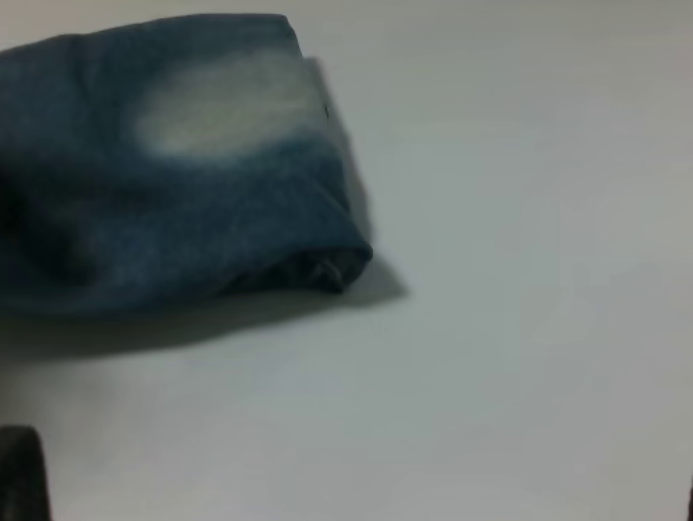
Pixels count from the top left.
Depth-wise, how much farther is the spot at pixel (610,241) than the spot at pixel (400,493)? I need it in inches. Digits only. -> 4
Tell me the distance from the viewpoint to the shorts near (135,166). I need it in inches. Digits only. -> 19
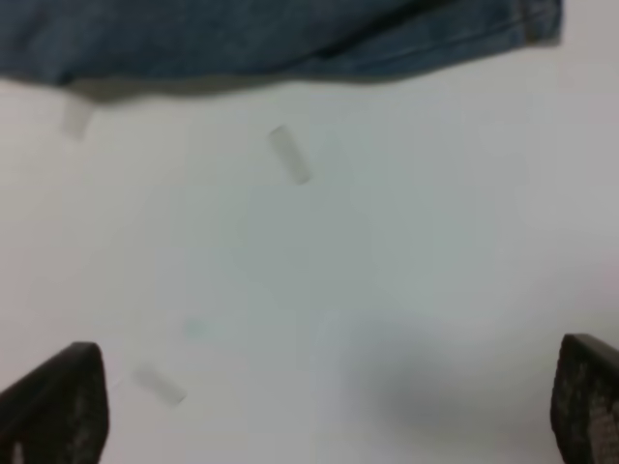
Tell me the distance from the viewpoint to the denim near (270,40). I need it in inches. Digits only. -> 11
